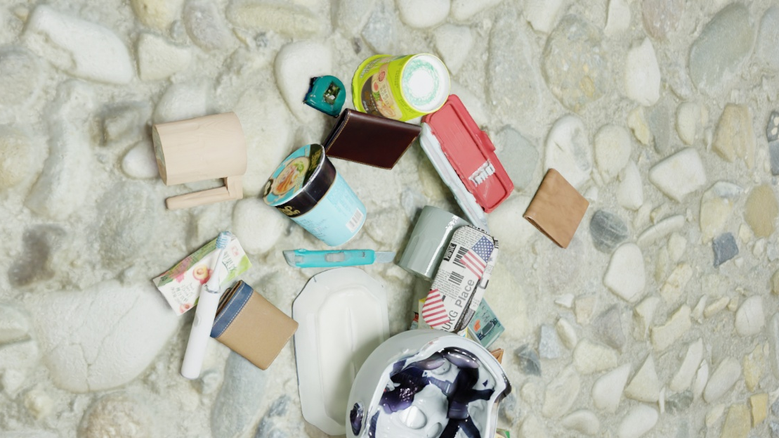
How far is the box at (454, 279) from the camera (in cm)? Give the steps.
Opposite edges: (482, 230), (439, 330)
Physical size ≈ 16.3 cm
Size in the image = √((482 − 439)² + (330 − 230)²) = 109 px
Focal length ≈ 640 px
Distance = focal length × physical size ÷ size in the image = 640 × 16.3 ÷ 109 = 95.7 cm
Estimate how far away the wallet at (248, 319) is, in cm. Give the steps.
Opposite edges: (220, 299), (283, 348)
Physical size ≈ 11.3 cm
Size in the image = √((283 − 220)² + (348 − 299)²) = 80 px
Distance = focal length × physical size ÷ size in the image = 640 × 11.3 ÷ 80 = 90.4 cm
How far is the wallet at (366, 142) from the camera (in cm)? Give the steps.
Opposite edges: (323, 147), (421, 127)
Physical size ≈ 14.4 cm
Size in the image = √((421 − 323)² + (147 − 127)²) = 100 px
Distance = focal length × physical size ÷ size in the image = 640 × 14.4 ÷ 100 = 92.2 cm
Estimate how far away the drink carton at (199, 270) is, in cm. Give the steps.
Opposite edges: (164, 299), (241, 246)
Physical size ≈ 12.6 cm
Size in the image = √((241 − 164)² + (299 − 246)²) = 93 px
Distance = focal length × physical size ÷ size in the image = 640 × 12.6 ÷ 93 = 86.7 cm
